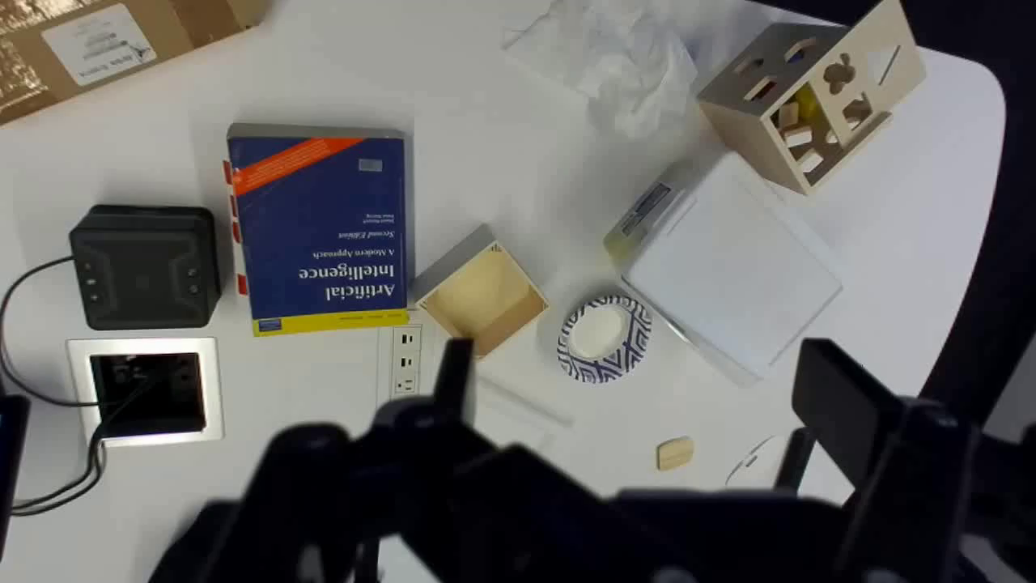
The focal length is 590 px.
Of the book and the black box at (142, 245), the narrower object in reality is the black box.
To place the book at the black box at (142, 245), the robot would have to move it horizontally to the left in the image.
